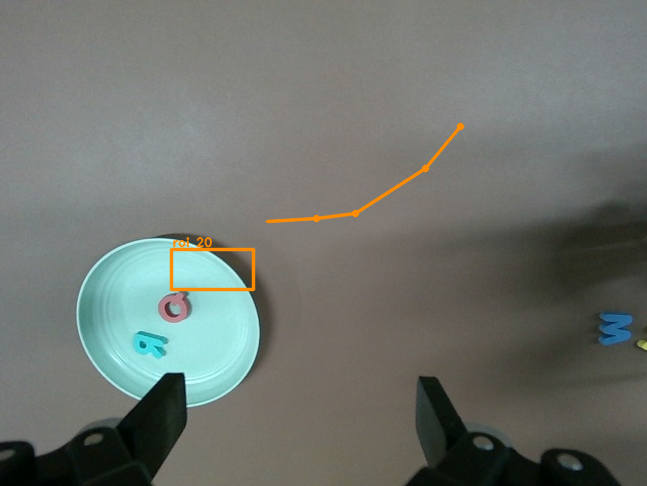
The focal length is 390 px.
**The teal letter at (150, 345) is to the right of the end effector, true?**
no

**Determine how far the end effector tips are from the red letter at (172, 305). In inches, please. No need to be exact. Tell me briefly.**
Close to 12 in.

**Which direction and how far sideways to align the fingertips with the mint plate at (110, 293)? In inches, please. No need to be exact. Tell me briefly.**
About 9 in to the left.

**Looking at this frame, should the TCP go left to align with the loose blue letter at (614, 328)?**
no

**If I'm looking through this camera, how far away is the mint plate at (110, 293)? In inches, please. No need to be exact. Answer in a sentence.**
It's about 17 in away.

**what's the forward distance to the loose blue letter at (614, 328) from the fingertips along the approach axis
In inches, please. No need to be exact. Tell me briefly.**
About 11 in.

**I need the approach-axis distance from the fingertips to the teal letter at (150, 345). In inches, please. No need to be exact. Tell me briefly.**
About 11 in along the axis.

